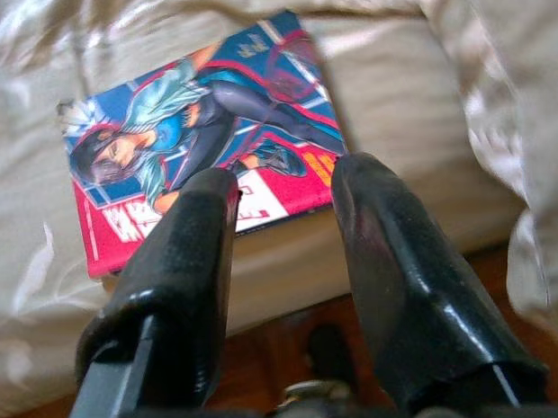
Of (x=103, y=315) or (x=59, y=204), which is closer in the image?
(x=103, y=315)

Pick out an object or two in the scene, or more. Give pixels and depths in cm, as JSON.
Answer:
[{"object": "book", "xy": [201, 138], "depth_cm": 26.9}]

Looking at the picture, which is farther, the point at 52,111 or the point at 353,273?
the point at 52,111

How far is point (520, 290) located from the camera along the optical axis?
21.3 centimetres

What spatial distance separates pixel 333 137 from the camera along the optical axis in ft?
0.819

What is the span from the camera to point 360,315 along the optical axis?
0.082 m

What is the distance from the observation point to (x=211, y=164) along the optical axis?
26.3cm

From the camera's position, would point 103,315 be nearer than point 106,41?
Yes

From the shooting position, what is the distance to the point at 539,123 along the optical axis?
174 millimetres

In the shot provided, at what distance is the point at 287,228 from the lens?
0.833ft

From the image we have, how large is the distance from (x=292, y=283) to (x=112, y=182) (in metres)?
0.161

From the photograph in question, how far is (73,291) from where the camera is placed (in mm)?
279

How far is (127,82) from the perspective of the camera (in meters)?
0.291

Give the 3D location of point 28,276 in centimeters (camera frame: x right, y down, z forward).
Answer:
(-20.3, 5.5, 28.7)

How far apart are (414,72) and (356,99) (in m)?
0.043

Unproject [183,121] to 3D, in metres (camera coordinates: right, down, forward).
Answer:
(-0.075, -0.068, 0.276)

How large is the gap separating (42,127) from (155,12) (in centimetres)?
14.1

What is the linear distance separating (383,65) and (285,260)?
0.507 feet
